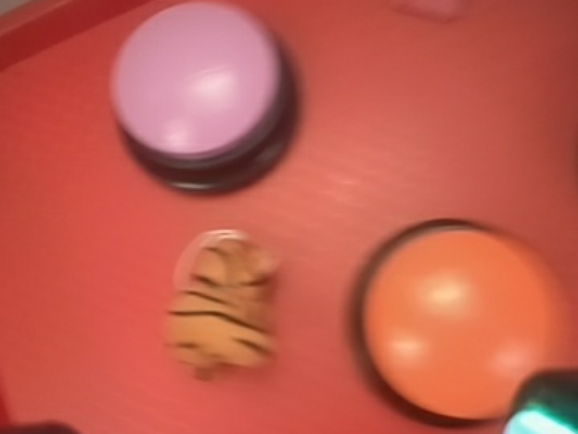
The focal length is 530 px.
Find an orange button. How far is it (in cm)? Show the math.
Position in the image: (464, 306)
Edge pixels: (391, 388), (529, 251)
Apparent span = √((529 − 391)² + (388 − 251)²) = 194 px
Physical span ≈ 7.9 cm
Depth = focal length × physical span / apparent span = 530 × 7.9 / 194 = 21.6 cm
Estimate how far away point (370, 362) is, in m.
0.239
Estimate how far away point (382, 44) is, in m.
0.258
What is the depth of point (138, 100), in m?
0.232
